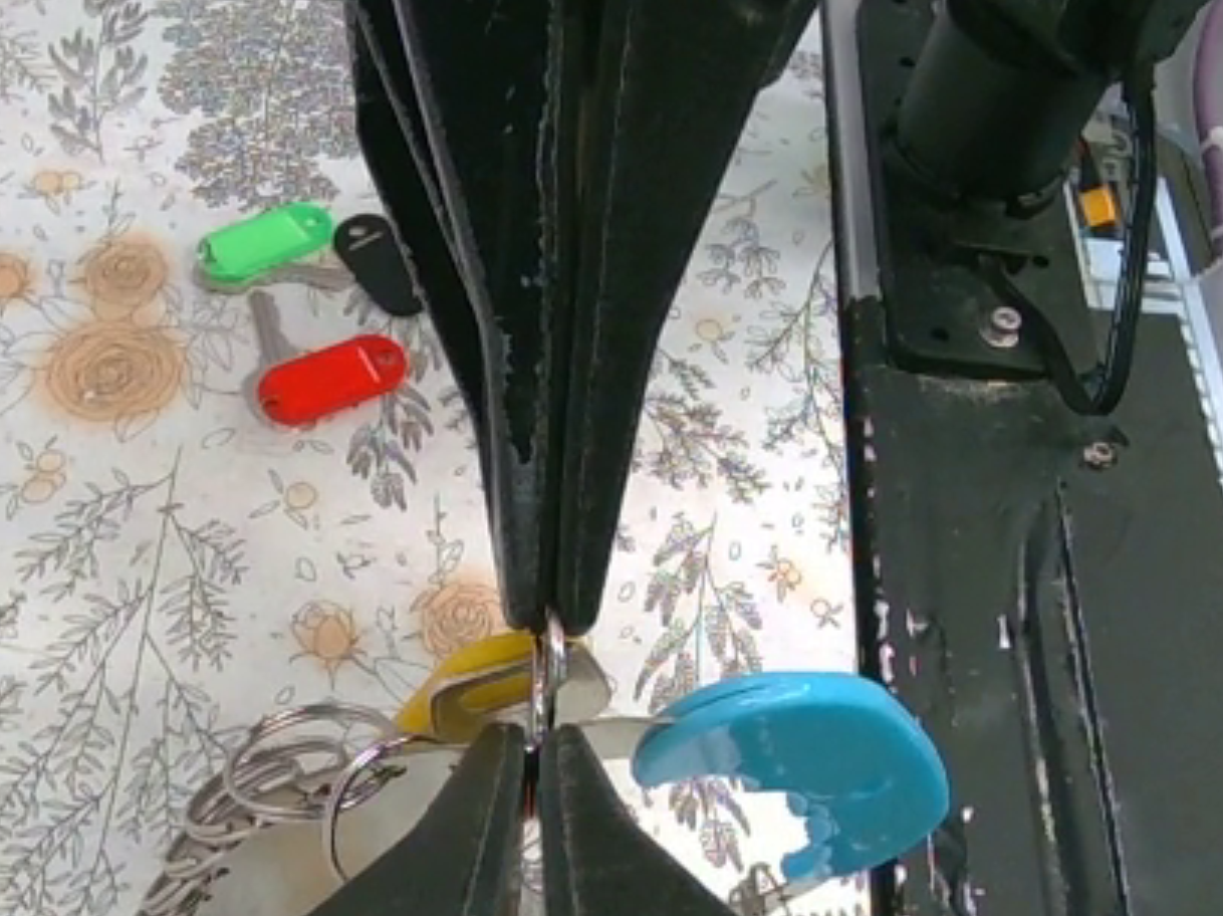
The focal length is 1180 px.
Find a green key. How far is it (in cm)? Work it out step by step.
Position in the image: (284, 233)
Endpoints: (200, 267), (329, 217)
Apparent size = sqrt((329 - 200)^2 + (267 - 217)^2) = 138 px
Physical size ≈ 4.8 cm
Distance = focal length * physical size / apparent size = 1180 * 4.8 / 138 = 41.0 cm
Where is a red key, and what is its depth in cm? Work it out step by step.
Position in the image: (356, 369)
Endpoints: (264, 406), (401, 352)
Apparent size = sqrt((401 - 264)^2 + (406 - 352)^2) = 147 px
Physical size ≈ 4.7 cm
Distance = focal length * physical size / apparent size = 1180 * 4.7 / 147 = 37.7 cm
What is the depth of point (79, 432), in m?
0.35
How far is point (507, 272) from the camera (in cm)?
12.1
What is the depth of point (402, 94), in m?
0.14
